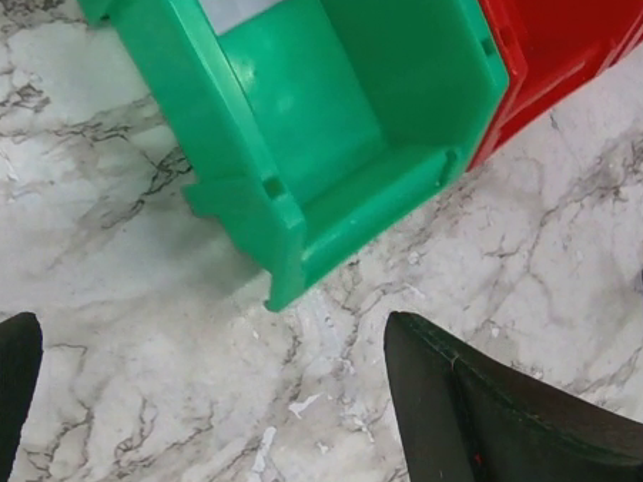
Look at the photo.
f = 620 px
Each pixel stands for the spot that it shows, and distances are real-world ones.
[INFO] point-to-point distance pixel x=206, y=228–pixel x=50, y=418: 4.1 inches
[INFO] pixel x=421, y=274 or pixel x=50, y=418 farther away: pixel x=421, y=274
[INFO] Euclidean pixel x=315, y=447–pixel x=214, y=428: 2.2 inches
[INFO] estimated 3D distance, pixel x=506, y=449 to pixel x=157, y=106: 8.6 inches
[INFO] depth to pixel x=206, y=228: 10.9 inches
[INFO] viewer distance to pixel x=214, y=428: 11.0 inches
[INFO] camera range to pixel x=315, y=447: 12.2 inches
